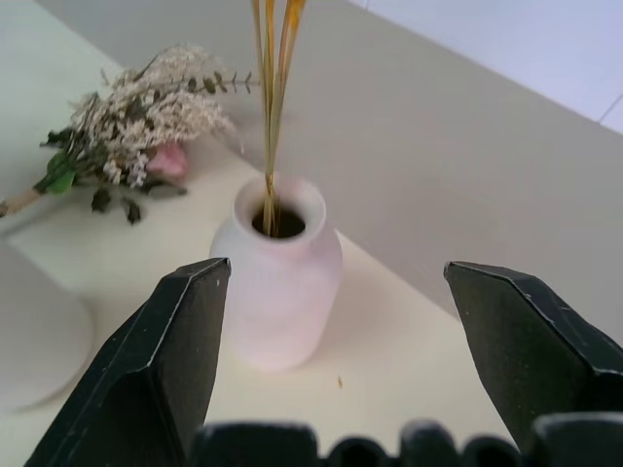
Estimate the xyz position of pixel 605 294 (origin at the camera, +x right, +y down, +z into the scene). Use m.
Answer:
(0.282, 0.058, 0.358)

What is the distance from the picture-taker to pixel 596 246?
0.395 metres

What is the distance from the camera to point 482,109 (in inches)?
20.75

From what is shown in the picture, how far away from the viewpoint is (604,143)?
0.510m

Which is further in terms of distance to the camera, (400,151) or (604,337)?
(400,151)

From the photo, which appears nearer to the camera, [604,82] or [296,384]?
[296,384]

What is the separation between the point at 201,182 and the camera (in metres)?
0.381

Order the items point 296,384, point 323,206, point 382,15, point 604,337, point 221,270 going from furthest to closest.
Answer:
point 382,15 → point 296,384 → point 323,206 → point 221,270 → point 604,337

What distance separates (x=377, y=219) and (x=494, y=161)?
18.8cm

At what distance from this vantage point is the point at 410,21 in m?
0.608

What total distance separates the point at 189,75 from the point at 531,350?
368 mm

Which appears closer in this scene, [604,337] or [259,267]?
[604,337]

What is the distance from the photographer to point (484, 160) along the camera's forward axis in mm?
459

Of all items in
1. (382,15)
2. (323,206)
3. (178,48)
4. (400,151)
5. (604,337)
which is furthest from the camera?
(382,15)

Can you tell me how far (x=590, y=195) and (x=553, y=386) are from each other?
1.583ft

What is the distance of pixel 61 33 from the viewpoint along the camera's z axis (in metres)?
0.520

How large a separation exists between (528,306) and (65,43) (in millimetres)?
625

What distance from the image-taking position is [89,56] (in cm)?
49.3

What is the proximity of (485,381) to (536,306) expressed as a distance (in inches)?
1.04

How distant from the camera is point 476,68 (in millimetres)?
578

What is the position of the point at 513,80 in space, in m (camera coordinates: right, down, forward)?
(0.302, -0.223, 0.554)

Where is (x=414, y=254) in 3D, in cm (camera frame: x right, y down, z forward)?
(10.1, 2.0, 36.0)

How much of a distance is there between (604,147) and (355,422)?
50.0 cm
